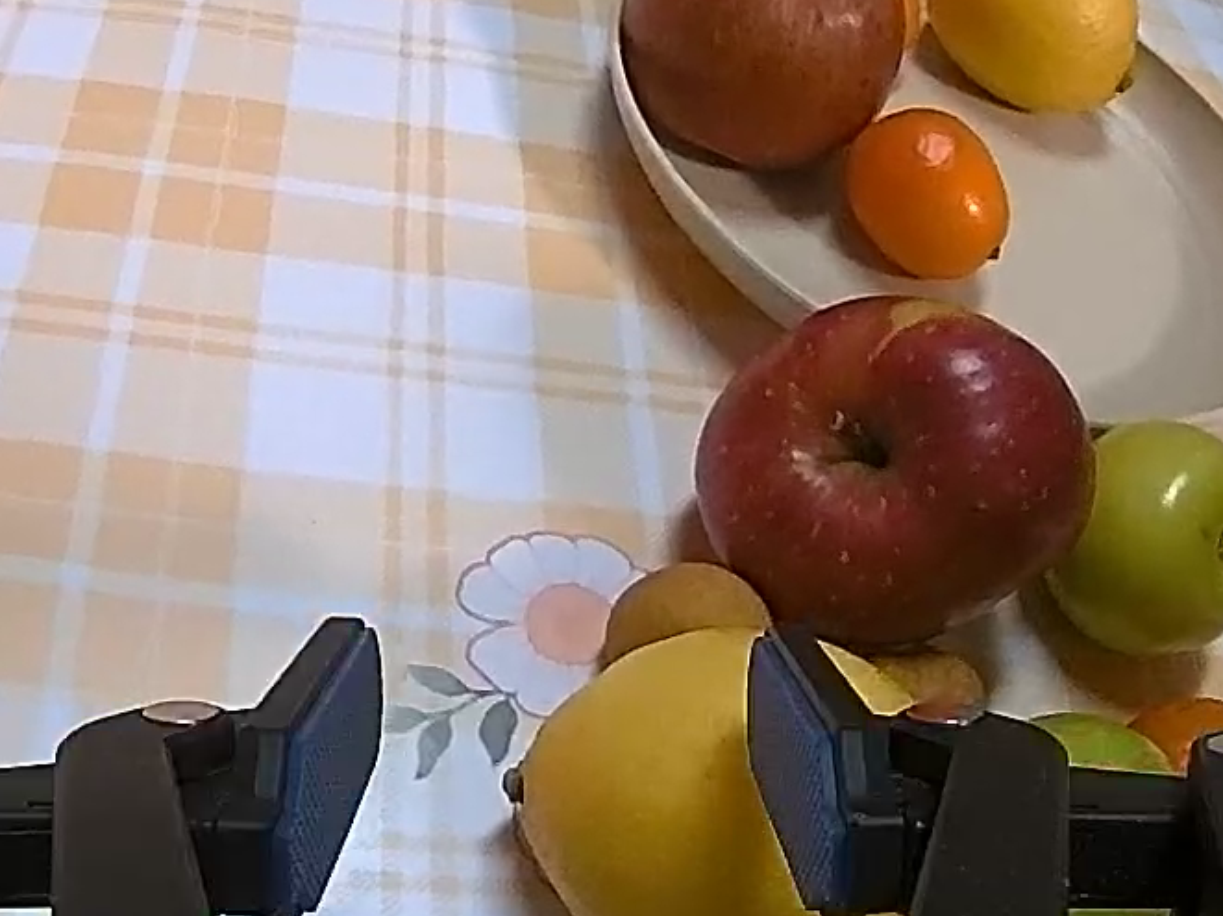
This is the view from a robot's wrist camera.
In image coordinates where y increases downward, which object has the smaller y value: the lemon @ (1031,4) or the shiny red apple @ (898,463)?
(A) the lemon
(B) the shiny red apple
(A) the lemon
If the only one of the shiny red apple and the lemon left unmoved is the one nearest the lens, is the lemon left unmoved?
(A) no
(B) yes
(A) no
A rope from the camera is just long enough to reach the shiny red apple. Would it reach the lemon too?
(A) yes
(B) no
(B) no
